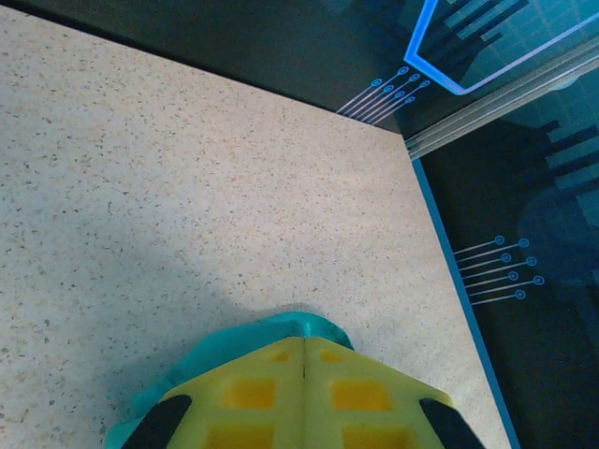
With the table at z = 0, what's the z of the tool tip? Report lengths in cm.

23.3

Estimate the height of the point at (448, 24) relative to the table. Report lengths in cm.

21.1

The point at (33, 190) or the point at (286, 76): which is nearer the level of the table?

point at (33, 190)

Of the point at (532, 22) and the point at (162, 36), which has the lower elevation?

point at (162, 36)

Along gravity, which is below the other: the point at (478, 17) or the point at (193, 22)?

point at (193, 22)

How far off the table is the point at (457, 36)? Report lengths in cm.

20.9

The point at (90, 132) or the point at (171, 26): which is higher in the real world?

point at (171, 26)

